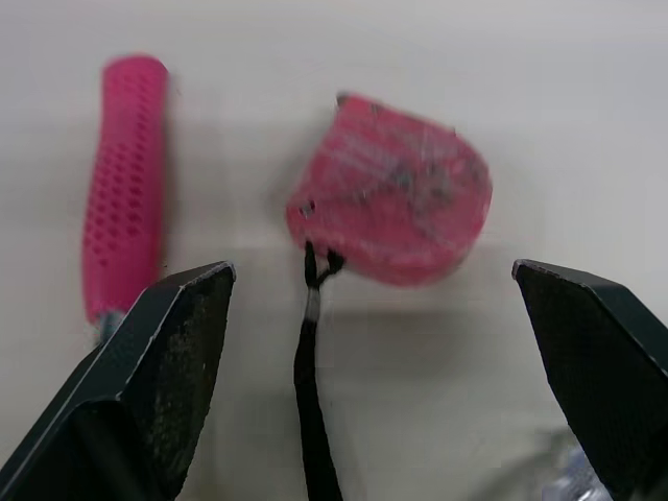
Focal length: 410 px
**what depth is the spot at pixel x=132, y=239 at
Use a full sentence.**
Measured from the camera, the spot at pixel x=132, y=239 is 11.7 centimeters away.

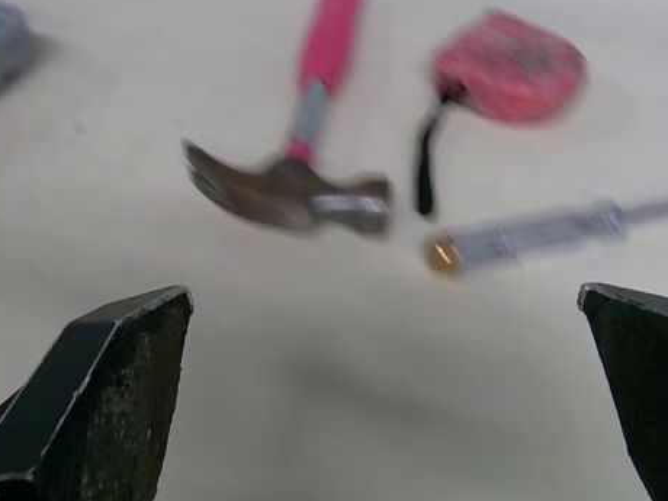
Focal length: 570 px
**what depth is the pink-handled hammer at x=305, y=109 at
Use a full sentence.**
Measured from the camera, the pink-handled hammer at x=305, y=109 is 22.9 centimeters away.

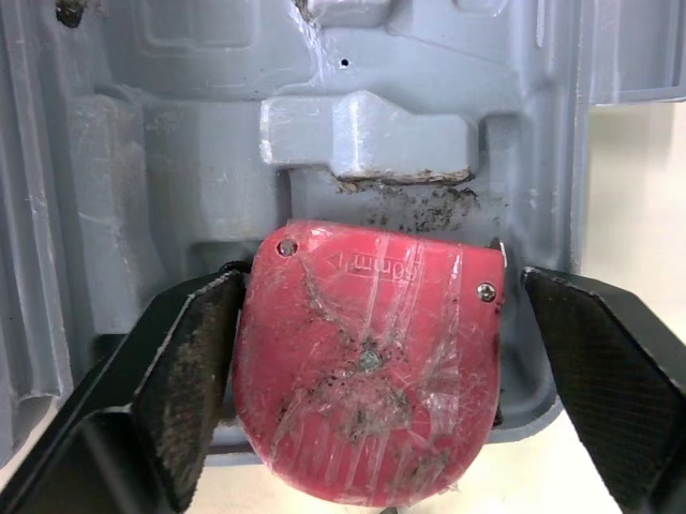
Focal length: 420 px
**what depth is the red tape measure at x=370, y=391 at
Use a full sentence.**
Measured from the camera, the red tape measure at x=370, y=391 is 8.1 centimeters away.

